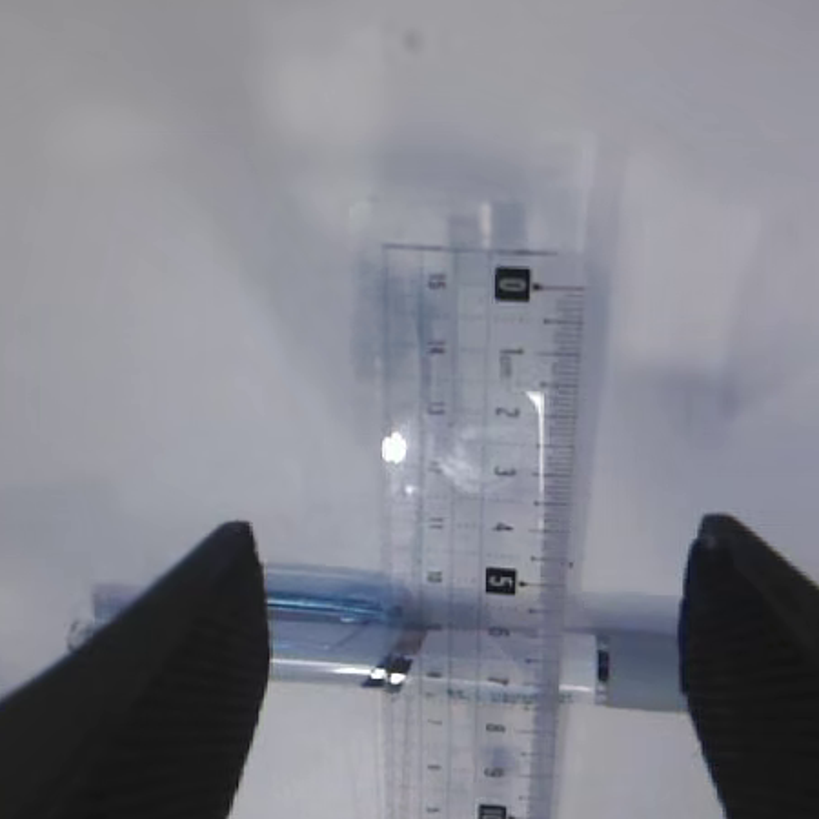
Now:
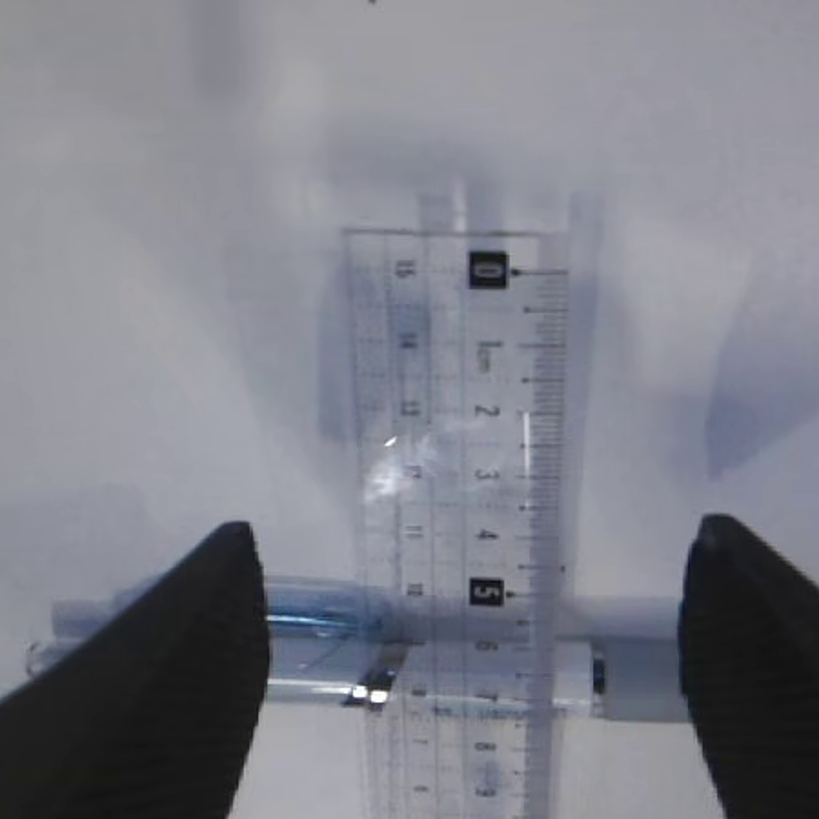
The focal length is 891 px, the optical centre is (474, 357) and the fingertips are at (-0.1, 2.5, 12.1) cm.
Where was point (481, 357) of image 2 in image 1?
[503, 363]
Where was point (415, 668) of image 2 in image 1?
[432, 652]
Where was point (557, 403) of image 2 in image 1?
[572, 407]
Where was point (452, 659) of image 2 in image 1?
[466, 644]
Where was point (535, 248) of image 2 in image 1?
[556, 265]
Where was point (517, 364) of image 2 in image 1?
[536, 371]
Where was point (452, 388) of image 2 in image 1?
[475, 391]
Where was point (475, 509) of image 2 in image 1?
[493, 503]
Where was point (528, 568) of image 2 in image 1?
[540, 560]
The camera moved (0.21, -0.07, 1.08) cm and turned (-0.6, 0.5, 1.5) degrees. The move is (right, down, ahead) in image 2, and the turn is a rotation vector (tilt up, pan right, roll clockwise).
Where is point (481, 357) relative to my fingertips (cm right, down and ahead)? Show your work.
Same point in image 1: (503, 363)
Lens distortion: small
Corrected for the turn = (503, 363) rotated by (0.6, -0.5, -1.5) degrees = (495, 353)
Disparity in x = 495 − 481 = 14 px
Pixels from centre = 495 − 474 = 21 px
Depth = (focal length × move right − pixels from centre × move ahead) ÷ disparity = (891 × 0.21 − 21 × 1.08) ÷ 14 = (187.11 − 22.68) ÷ 14 = 164.43 ÷ 14 = 11.7 cm
Right of the camera = (x − centre x) × depth ÷ focal length = (481 − 474) × 11.7 ÷ 891 = 0.1 cm
Down from the camera = (y − centre y) × depth ÷ focal length = (357 − 357) × 11.7 ÷ 891 = 0.0 cm
From the fingertips = (right, down, depth) − fingertips = (0.1, 0.0, 11.7) − (-0.1, 2.5, 12.1) = (0.2, -2.5, -0.4) cm
Between the fingers? no
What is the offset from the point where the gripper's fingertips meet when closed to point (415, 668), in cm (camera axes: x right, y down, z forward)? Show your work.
Same point in image 1: (432, 652)
Lens distortion: small
Corrected for the turn = (432, 652) rotated by (0.6, -0.5, -1.5) degrees = (432, 643)
Disparity in y = 643 − 668 = -25 px
Pixels from centre = 643 − 357 = 286 px
Depth = (focal length × move down − pixels from centre × move ahead) ÷ disparity = (891 × (-0.07) − 286 × 1.08) ÷ (-25) = (-62.37 − 308.88) ÷ (-25) = -371.25 ÷ (-25) = 14.8 cm
Right of the camera = (x − centre x) × depth ÷ focal length = (415 − 474) × 14.8 ÷ 891 = -1.0 cm
Down from the camera = (y − centre y) × depth ÷ focal length = (668 − 357) × 14.8 ÷ 891 = 5.2 cm
From the fingertips = (right, down, depth) − fingertips = (-1.0, 5.2, 14.8) − (-0.1, 2.5, 12.1) = (-0.9, 2.7, 2.7) cm
Between the fingers? no
